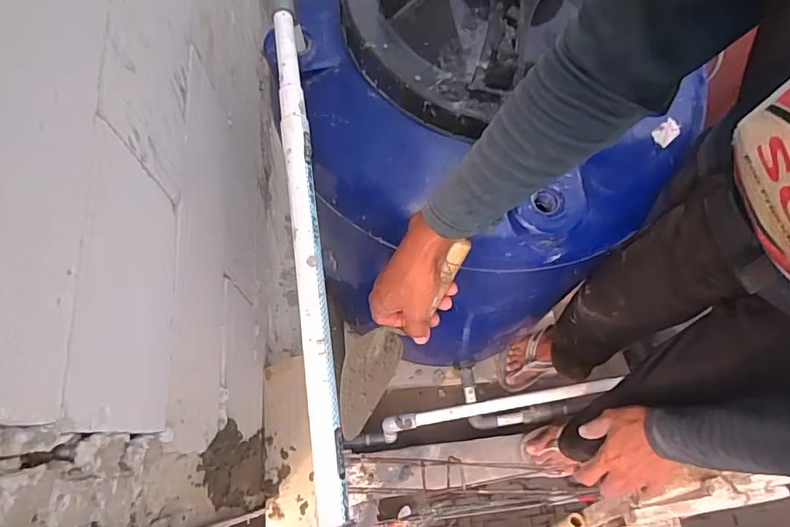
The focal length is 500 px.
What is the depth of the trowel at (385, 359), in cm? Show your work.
Opposite edges: (468, 242), (341, 421)
True size: about 27.3 cm
Size in the image = sqrt((468 - 341)^2 + (421 - 242)^2) = 219 px
Depth = focal length * true size / size in the image = 500 * 27.3 / 219 = 62.3 cm
